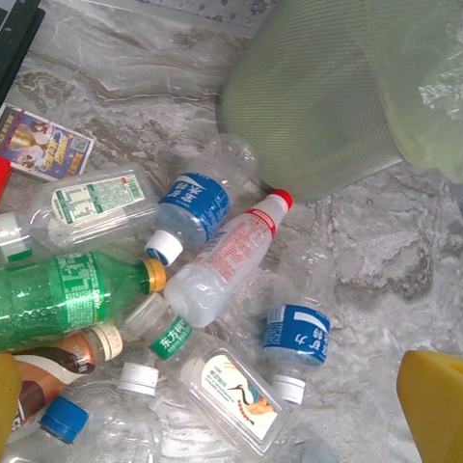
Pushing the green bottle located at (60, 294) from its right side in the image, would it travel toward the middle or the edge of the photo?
The edge.
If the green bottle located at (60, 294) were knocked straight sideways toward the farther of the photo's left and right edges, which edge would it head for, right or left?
Right.
